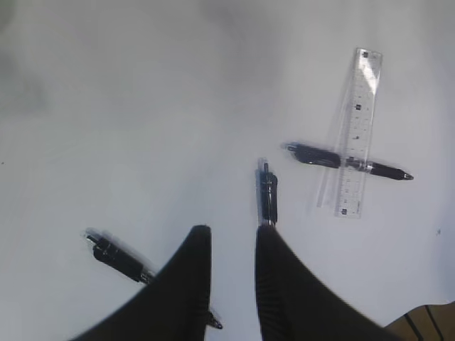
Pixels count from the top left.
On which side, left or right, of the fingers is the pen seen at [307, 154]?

right

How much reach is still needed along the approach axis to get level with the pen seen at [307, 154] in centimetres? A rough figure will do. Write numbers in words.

twenty centimetres

